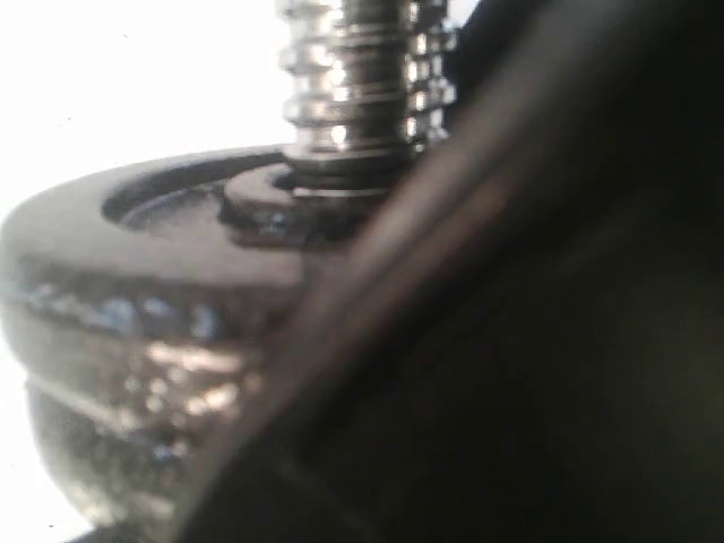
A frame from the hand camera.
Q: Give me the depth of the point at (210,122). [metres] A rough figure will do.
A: About 0.21 m.
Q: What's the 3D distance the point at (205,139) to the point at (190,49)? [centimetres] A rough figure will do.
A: About 4 cm.
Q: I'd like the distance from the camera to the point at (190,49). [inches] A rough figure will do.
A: About 9 in.
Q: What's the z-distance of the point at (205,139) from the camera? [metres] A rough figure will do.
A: About 0.21 m.
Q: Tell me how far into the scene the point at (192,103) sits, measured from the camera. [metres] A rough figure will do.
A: About 0.21 m.
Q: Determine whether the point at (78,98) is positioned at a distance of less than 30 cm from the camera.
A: Yes.
